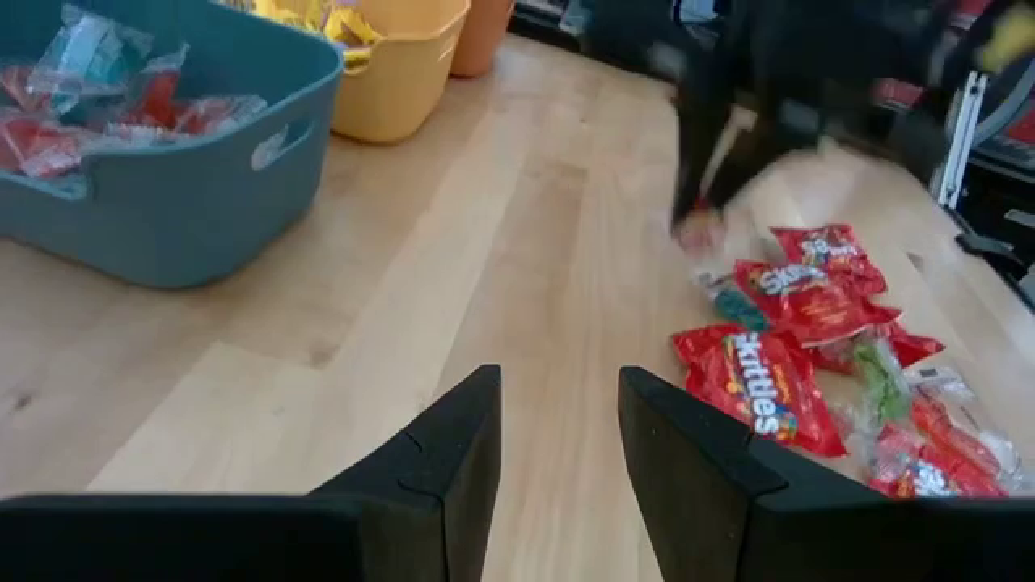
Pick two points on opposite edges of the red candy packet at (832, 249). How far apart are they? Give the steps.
Actual size ≈ 7.3 cm
Edges: (786, 228), (880, 272)
Size in the image = √((880 - 786)² + (272 - 228)²) = 104 px
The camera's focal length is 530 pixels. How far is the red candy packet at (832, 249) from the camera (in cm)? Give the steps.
Depth = focal length · actual size / size in the image = 530 · 7.3 / 104 = 37.2 cm
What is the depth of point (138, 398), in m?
0.193
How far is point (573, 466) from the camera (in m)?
0.217
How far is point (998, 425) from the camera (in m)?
0.304
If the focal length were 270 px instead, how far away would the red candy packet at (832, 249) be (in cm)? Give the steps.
Depth = focal length · actual size / size in the image = 270 · 7.3 / 104 = 19.0 cm
